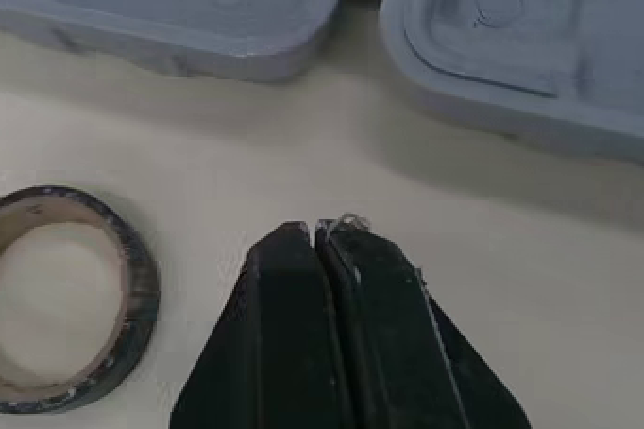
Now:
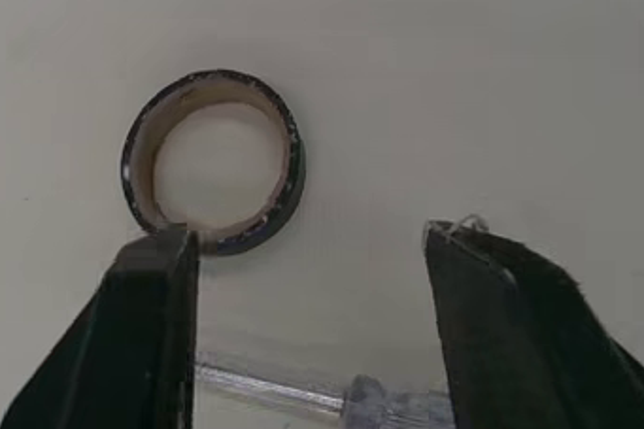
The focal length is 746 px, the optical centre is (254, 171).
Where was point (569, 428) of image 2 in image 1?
on the gripper
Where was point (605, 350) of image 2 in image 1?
on the gripper
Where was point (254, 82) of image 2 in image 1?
[109, 216]
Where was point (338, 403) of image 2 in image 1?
out of view
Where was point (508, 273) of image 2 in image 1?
on the gripper
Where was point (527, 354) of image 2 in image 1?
on the gripper
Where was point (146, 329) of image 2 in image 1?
on the gripper
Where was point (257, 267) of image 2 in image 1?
out of view
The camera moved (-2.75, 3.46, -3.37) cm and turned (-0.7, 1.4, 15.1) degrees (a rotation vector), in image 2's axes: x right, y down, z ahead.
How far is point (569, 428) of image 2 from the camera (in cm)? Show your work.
In image 1: it moves with the camera, so can't triangulate
Depth by eye ≈ 6.2 cm
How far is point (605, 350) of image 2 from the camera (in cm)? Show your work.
In image 1: it moves with the camera, so can't triangulate
Depth by eye ≈ 6.7 cm
